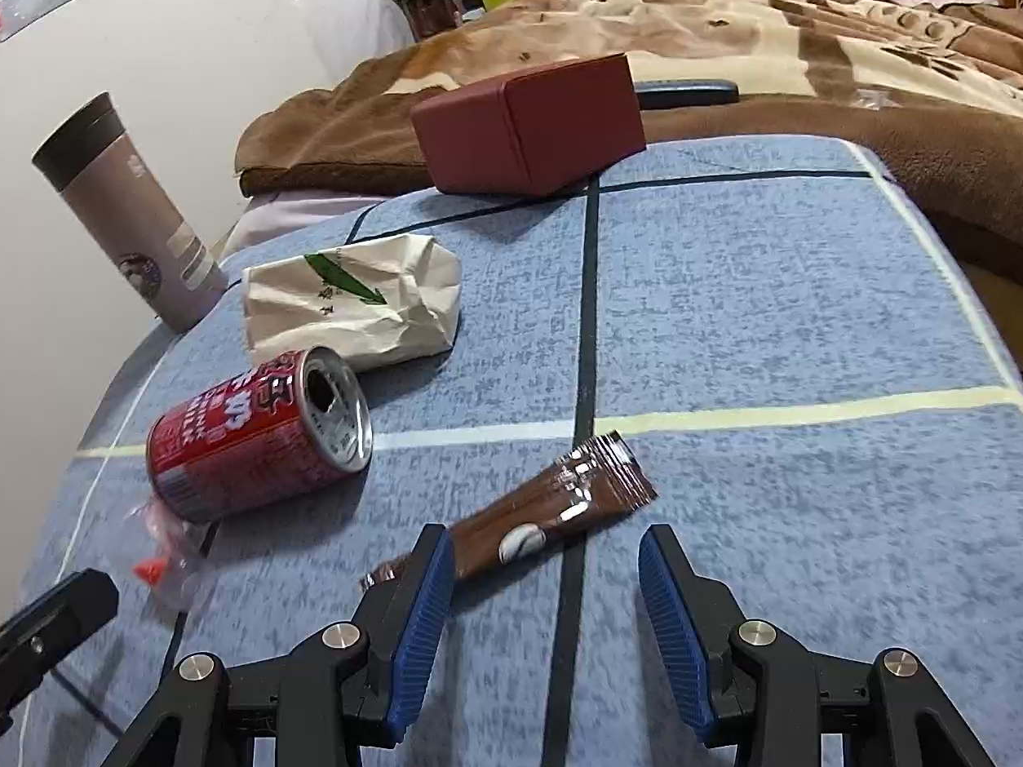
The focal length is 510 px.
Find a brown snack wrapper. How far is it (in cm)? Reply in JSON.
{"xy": [546, 519], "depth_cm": 14.0}
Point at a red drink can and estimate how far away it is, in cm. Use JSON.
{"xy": [260, 437], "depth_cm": 14.7}
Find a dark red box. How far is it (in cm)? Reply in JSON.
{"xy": [533, 123], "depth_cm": 22.3}
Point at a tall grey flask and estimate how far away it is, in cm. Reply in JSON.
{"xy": [134, 217], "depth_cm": 24.6}
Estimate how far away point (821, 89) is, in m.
0.416
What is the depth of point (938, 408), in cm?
12.5
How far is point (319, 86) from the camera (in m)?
1.304
